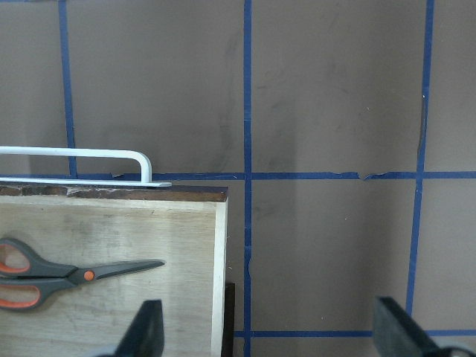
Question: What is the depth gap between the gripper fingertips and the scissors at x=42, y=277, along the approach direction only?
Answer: ~7.7 in

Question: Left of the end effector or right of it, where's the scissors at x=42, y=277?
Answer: left

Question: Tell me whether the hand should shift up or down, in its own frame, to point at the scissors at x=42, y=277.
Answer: down

